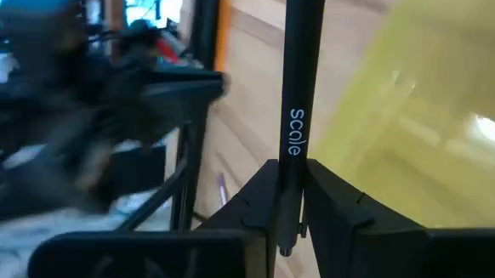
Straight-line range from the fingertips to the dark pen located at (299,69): 0.047 meters.
